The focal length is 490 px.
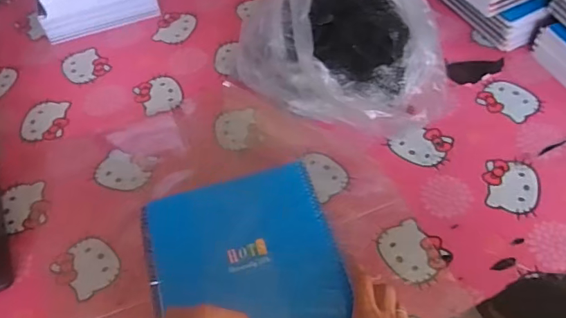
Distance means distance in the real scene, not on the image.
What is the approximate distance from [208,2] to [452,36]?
0.447 m

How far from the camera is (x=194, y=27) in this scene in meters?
0.881

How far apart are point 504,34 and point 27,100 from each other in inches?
30.55

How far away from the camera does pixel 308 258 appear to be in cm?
54.7

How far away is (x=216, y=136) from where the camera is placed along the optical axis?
0.727 meters

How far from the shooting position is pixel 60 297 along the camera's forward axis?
593 millimetres

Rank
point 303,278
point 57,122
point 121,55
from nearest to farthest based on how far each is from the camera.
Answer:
point 303,278 < point 57,122 < point 121,55

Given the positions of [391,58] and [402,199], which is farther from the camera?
[391,58]

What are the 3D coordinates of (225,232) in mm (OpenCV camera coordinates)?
(-67, 86, 566)

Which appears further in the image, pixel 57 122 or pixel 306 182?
pixel 57 122

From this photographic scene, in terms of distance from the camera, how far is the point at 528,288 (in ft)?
1.883

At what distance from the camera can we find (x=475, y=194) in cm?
65.1

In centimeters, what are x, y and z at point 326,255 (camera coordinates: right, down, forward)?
(4.9, 10.8, 54.7)

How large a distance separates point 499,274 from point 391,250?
12.6cm

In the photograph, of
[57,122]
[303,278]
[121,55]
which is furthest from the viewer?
[121,55]

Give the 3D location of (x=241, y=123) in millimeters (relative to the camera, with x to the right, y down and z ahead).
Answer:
(-63, -54, 737)

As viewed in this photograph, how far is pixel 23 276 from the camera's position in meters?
0.609

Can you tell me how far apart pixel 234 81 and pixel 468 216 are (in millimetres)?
407

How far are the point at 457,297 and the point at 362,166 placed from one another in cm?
20.7

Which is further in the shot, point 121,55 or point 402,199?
point 121,55

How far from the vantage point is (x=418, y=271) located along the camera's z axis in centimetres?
59.4

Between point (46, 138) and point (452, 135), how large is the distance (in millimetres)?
610

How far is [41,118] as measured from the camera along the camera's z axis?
763 mm
